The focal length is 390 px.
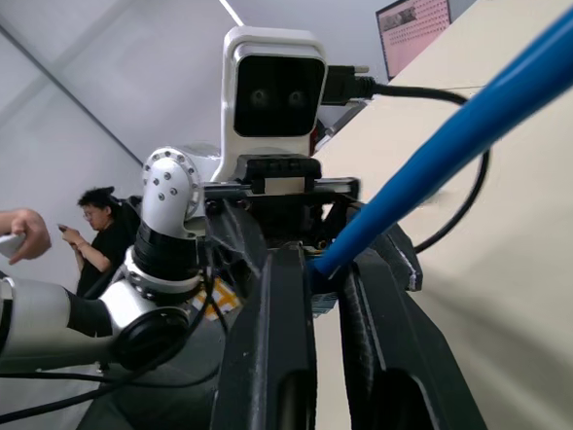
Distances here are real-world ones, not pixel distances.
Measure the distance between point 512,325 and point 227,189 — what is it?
192mm

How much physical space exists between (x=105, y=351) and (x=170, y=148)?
0.609 feet

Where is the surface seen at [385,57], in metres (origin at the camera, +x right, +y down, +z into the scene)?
(0.258, -0.408, 1.002)

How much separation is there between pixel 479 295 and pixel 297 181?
169 mm

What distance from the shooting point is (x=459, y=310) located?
26.1 cm

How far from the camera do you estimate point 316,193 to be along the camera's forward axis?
0.569 ft

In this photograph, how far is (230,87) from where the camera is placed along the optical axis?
0.165m

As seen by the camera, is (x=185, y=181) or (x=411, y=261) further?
(x=185, y=181)

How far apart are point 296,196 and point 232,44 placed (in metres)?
0.068

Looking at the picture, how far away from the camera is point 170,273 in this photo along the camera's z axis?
328mm

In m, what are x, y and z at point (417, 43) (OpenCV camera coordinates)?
(0.309, -0.404, 0.907)

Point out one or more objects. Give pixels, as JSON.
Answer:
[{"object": "person", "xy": [98, 238]}, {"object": "cable", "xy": [438, 151]}]

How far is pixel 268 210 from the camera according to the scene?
0.168 m

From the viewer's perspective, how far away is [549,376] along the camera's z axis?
0.200 metres

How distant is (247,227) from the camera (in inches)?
5.70

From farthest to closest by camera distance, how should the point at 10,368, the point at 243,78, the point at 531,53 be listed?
the point at 10,368 → the point at 243,78 → the point at 531,53

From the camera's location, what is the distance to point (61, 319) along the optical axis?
29.7 cm

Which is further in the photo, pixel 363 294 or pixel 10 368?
pixel 10 368
